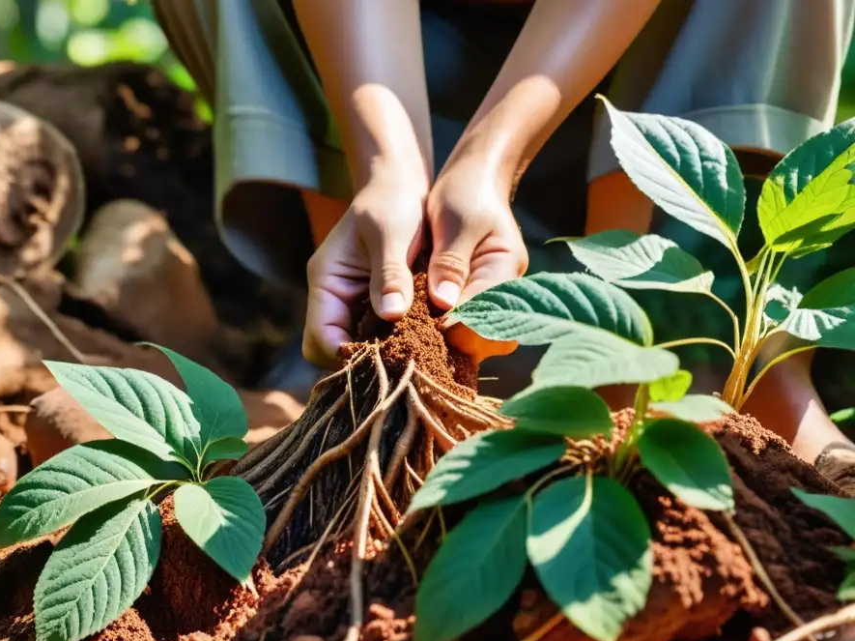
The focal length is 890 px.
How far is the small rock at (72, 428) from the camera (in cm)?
138.5
